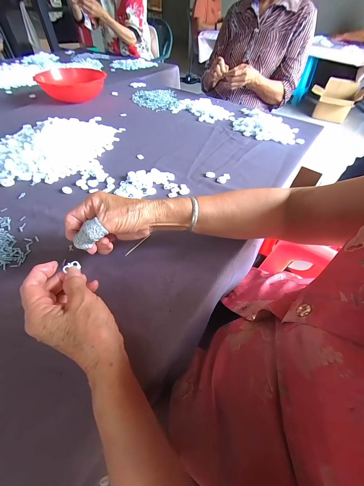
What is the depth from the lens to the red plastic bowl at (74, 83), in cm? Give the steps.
Edge pixels: (33, 78), (104, 80)
Real size parallel to the image plane ≈ 26.5 cm
Size in the image = √((104 − 33)² + (80 − 78)²) = 71 px
Focal length ≈ 200 px
Distance from the camera = focal length × real size / size in the image = 200 × 26.5 / 71 = 74.6 cm
